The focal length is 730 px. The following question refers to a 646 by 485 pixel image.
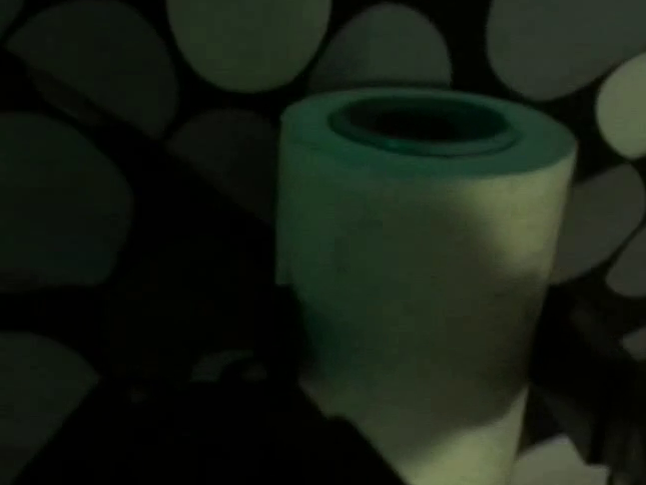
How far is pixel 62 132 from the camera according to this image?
0.516 ft

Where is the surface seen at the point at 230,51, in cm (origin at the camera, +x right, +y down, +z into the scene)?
(-2.1, -4.3, 16.3)

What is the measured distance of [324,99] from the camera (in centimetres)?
16.7

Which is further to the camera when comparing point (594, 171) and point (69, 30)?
point (594, 171)

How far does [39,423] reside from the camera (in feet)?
0.599

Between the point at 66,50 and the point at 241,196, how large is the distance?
0.173ft

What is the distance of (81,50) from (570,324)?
0.377 ft

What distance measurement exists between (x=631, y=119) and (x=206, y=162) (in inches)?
4.80

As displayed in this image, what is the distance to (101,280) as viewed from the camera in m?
0.174

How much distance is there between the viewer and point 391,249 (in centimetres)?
13.8

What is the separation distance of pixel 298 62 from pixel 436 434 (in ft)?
0.289

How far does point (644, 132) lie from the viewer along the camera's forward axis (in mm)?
217

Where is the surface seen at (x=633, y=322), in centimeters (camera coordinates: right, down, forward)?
(10.2, 2.6, 25.1)

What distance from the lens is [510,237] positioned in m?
0.141

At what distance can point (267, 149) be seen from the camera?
17.6 cm

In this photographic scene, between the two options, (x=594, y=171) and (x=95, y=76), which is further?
(x=594, y=171)

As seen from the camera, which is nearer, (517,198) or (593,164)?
(517,198)

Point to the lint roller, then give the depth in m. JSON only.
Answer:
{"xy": [421, 254], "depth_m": 0.138}
